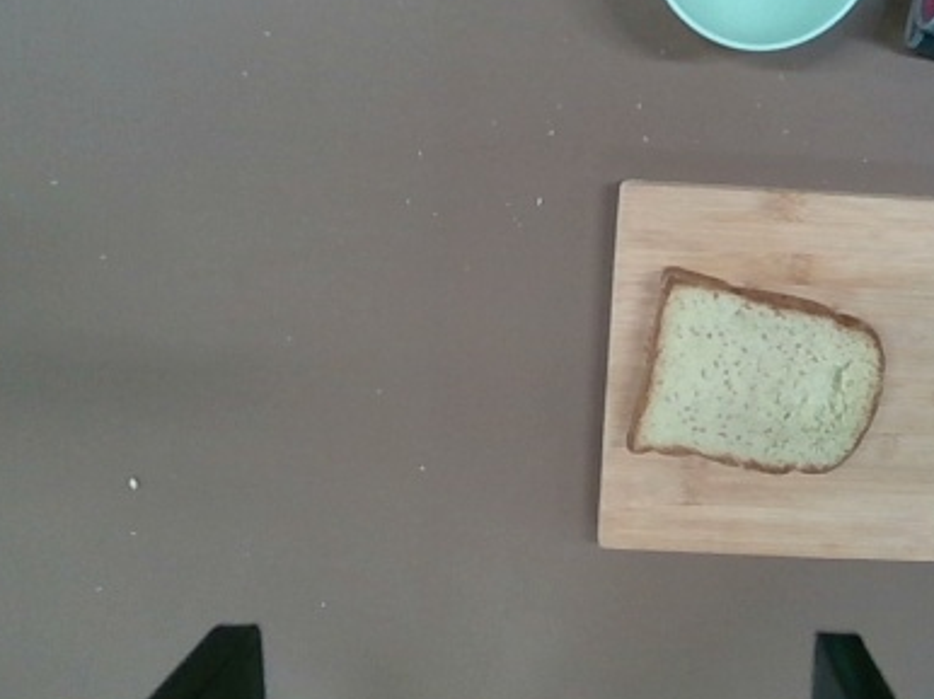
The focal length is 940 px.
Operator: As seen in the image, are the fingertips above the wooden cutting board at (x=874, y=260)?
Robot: no
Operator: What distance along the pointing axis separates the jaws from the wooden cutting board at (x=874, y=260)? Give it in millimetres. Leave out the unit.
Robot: 396
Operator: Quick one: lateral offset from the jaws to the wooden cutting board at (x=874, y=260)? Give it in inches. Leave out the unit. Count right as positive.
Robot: 6.8
